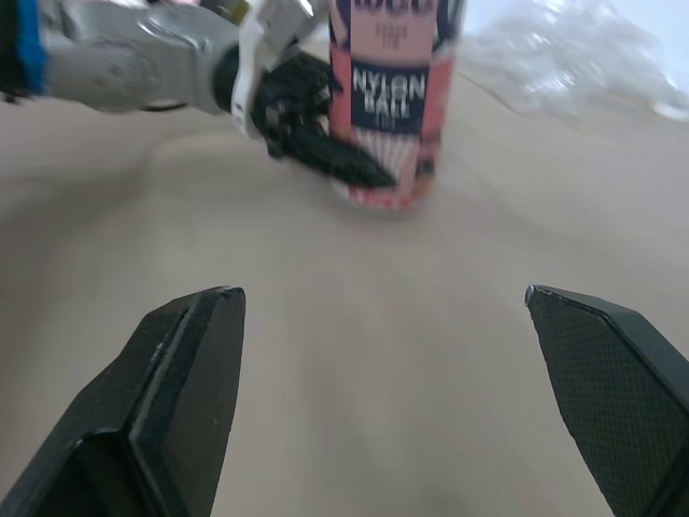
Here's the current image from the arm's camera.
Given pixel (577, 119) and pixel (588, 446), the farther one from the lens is pixel (577, 119).
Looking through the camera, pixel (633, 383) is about 6.5cm away.
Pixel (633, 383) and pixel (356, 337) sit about 13.3cm from each other.
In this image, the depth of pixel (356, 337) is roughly 19.1cm.
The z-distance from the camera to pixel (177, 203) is 27.1cm.
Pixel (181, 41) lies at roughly 26.4cm from the camera.
